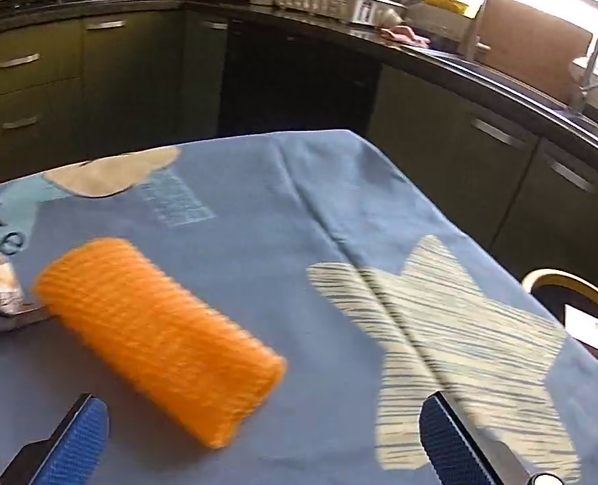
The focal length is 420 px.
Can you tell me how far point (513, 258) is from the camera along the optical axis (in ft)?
2.722

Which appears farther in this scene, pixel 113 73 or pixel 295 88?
pixel 113 73

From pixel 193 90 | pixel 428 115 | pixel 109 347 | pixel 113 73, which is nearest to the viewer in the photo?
pixel 109 347

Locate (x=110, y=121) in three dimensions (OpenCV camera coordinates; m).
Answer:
(-0.685, -0.466, 1.394)

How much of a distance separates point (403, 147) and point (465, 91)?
0.214 meters

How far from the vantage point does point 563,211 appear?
2.346ft

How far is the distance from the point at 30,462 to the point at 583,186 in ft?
2.831

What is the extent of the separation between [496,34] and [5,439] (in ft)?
4.780

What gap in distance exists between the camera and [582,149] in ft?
2.126

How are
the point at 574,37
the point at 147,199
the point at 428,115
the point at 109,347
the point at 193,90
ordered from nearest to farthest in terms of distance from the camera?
1. the point at 109,347
2. the point at 147,199
3. the point at 428,115
4. the point at 574,37
5. the point at 193,90

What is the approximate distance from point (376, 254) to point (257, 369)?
16.6cm

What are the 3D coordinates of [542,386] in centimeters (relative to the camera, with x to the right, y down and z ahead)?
(17.1, 9.3, 24.0)

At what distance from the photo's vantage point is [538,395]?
23.3 centimetres

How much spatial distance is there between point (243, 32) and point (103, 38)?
48.9 cm

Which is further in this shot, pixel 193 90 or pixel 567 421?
pixel 193 90

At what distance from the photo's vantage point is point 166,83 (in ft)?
4.854

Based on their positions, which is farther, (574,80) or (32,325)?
(574,80)

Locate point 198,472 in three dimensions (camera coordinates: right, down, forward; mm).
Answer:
(-43, 101, 160)

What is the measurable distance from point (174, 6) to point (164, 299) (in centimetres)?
147.9

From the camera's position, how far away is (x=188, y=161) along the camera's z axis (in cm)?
34.4

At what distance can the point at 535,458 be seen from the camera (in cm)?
19.3

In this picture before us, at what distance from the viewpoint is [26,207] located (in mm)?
261

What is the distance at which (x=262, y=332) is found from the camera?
23.4 centimetres
